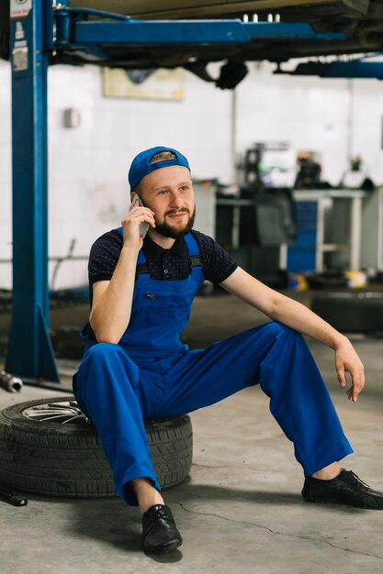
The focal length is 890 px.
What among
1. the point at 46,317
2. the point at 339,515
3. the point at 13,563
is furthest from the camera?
the point at 46,317

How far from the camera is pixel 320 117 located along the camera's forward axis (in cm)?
1116

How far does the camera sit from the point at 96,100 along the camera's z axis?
9.17 m

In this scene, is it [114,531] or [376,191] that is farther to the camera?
[376,191]

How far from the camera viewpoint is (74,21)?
4270 mm

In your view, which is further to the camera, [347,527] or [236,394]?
[236,394]

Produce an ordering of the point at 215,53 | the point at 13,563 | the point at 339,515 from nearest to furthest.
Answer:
1. the point at 13,563
2. the point at 339,515
3. the point at 215,53

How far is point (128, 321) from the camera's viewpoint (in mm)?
2375

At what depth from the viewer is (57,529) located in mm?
2338

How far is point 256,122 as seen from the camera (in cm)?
1061

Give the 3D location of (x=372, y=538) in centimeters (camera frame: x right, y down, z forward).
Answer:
(46, 65, 228)

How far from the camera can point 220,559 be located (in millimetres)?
2127

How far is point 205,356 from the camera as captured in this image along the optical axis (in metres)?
2.58

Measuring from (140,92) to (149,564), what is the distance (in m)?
7.84

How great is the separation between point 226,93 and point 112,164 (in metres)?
1.91

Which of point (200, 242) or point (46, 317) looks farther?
point (46, 317)

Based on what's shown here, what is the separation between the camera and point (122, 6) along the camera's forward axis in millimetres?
4699

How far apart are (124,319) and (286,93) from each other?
8917 millimetres

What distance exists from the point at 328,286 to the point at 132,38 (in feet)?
20.5

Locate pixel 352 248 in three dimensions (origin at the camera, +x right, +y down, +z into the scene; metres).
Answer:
(1.97, -0.48, 10.87)

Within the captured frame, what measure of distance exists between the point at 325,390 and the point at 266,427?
1.16 m

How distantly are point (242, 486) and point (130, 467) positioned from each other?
697 millimetres

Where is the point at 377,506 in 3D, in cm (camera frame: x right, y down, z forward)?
(53, 63, 253)
